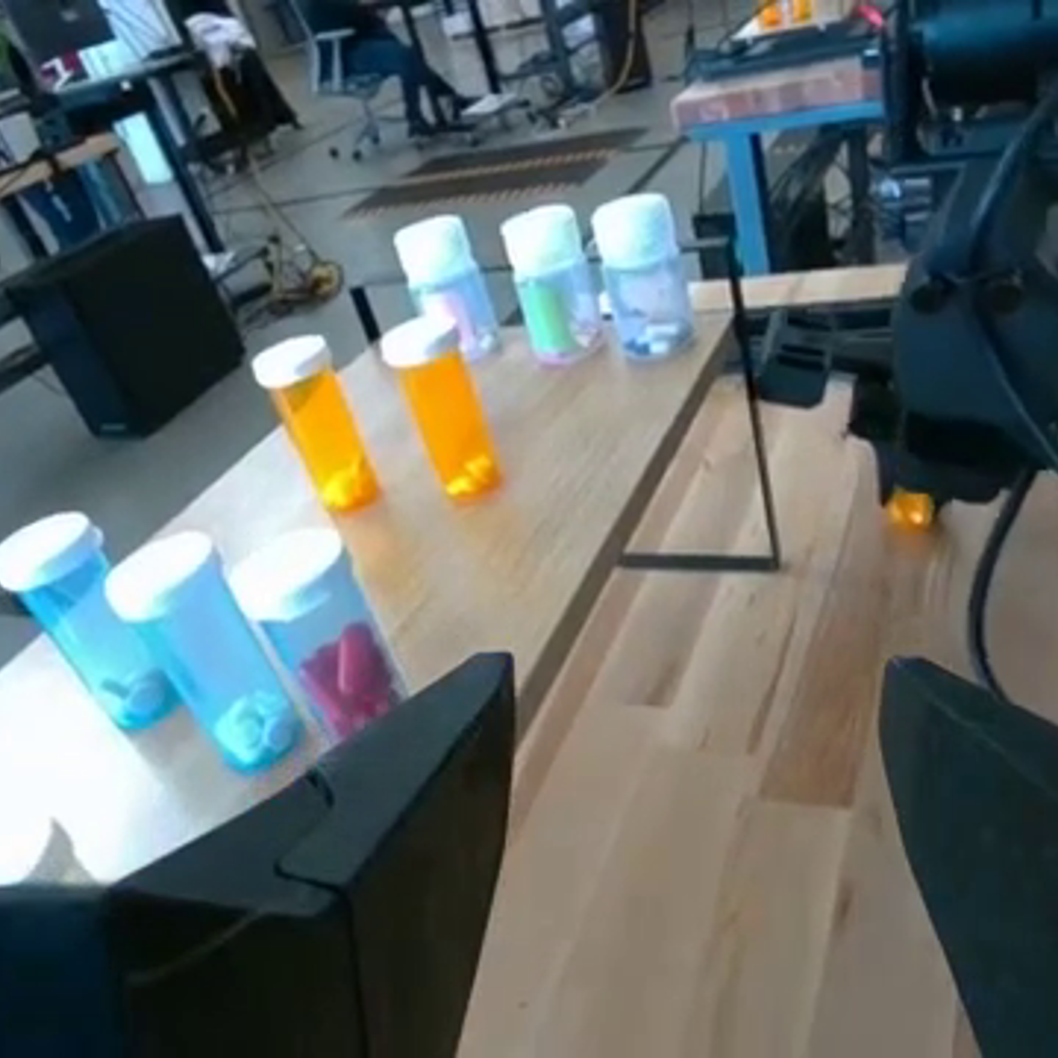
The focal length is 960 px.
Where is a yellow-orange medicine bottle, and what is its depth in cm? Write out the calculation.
Position in the image: (292, 368)
Endpoints: (281, 341), (363, 504)
Span in the image = √((363 - 281)² + (504 - 341)²) = 182 px
Physical span ≈ 6.5 cm
Distance from the camera = focal length · physical span / span in the image = 960 · 6.5 / 182 = 34.3 cm
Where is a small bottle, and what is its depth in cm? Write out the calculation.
Position in the image: (633, 221)
Endpoints: (628, 199), (660, 357)
Span in the image = √((660 - 628)² + (357 - 199)²) = 161 px
Physical span ≈ 6.6 cm
Distance from the camera = focal length · physical span / span in the image = 960 · 6.6 / 161 = 39.4 cm
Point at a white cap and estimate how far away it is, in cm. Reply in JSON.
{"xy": [51, 545], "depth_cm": 25.6}
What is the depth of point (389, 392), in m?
0.444
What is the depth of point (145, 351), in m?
3.123
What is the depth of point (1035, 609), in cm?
44.4
